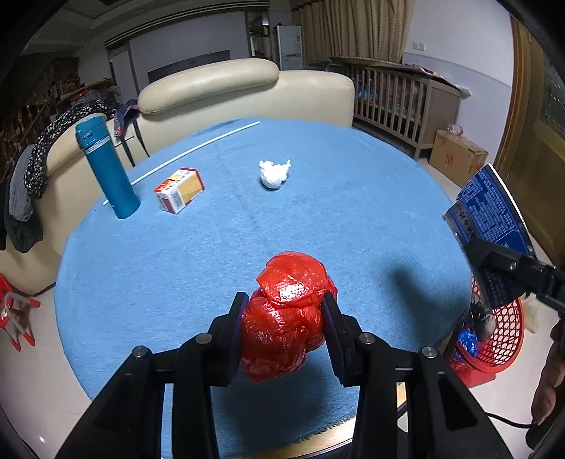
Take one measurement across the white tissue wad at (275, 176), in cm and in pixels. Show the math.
Actual span ≈ 4.4 cm
Opposite edges: (275, 164), (276, 189)
Span in pixels = √((276 - 275)² + (189 - 164)²) = 25 px
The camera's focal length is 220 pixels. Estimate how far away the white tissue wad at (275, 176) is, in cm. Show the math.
Distance from the camera = focal length × actual span / span in pixels = 220 × 4.4 / 25 = 38.7 cm
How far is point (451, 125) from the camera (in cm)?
138.5
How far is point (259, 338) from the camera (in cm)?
9.2
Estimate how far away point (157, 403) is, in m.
0.05
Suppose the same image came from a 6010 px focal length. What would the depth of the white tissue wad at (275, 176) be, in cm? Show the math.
Distance from the camera = focal length × actual span / span in pixels = 6010 × 4.4 / 25 = 1057.8 cm
